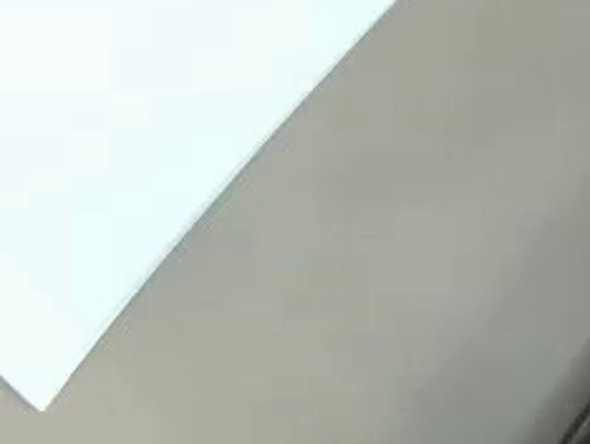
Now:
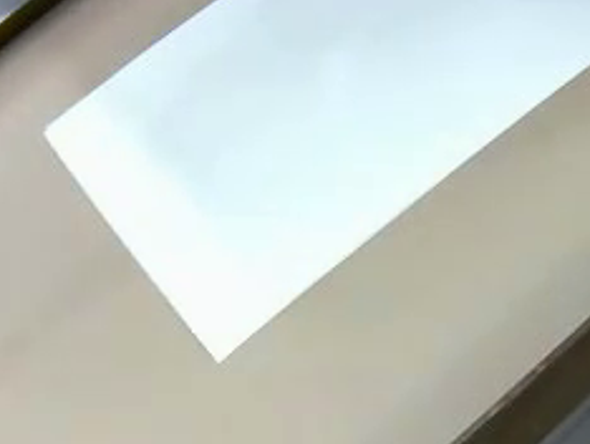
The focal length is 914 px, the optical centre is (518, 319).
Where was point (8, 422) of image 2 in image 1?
out of view
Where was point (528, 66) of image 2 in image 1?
out of view
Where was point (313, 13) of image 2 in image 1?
out of view
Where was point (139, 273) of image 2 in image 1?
out of view
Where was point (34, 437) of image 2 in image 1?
out of view
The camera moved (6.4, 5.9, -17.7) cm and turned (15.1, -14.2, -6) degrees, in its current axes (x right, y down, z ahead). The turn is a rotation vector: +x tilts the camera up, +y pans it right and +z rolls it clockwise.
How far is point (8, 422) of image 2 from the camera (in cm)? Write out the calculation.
Match in image 1: out of view, so can't triangulate
Depth by eye ≈ 42.2 cm
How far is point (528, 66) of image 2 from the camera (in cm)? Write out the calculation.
Match in image 1: out of view, so can't triangulate
Depth by eye ≈ 49.2 cm
